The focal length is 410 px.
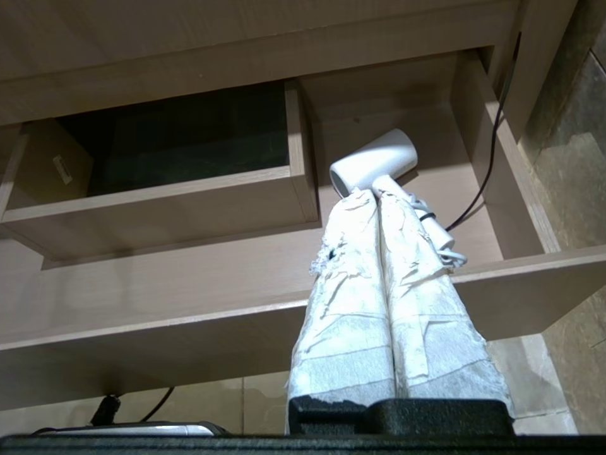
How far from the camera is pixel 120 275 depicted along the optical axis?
651 mm

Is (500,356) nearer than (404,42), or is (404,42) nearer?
(404,42)

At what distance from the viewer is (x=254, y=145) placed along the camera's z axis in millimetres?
793

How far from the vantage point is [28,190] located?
24.61 inches

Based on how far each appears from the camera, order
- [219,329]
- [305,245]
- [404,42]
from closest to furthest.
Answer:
[219,329]
[404,42]
[305,245]

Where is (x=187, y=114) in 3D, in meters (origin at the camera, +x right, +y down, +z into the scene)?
(-0.234, -0.232, 0.860)

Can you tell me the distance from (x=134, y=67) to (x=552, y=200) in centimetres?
62.5

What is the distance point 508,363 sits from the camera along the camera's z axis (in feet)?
2.356

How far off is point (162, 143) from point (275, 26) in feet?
1.438

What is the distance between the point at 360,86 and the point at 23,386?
2.028ft

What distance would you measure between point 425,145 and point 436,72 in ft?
0.388

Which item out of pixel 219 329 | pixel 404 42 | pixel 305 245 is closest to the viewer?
pixel 219 329

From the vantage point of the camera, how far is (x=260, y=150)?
786 millimetres

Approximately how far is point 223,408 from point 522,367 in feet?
1.814

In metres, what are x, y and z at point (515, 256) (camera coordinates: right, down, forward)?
(0.277, 0.038, 0.510)

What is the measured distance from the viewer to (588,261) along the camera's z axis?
335 mm

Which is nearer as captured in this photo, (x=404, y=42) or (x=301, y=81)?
(x=404, y=42)

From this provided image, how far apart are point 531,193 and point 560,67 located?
0.704 feet

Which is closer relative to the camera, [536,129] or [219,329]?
[219,329]

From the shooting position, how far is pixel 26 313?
647 millimetres

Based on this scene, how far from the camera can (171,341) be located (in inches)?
16.38

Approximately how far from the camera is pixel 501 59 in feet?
1.769

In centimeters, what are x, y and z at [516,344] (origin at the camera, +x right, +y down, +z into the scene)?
(40.5, 22.1, 73.8)
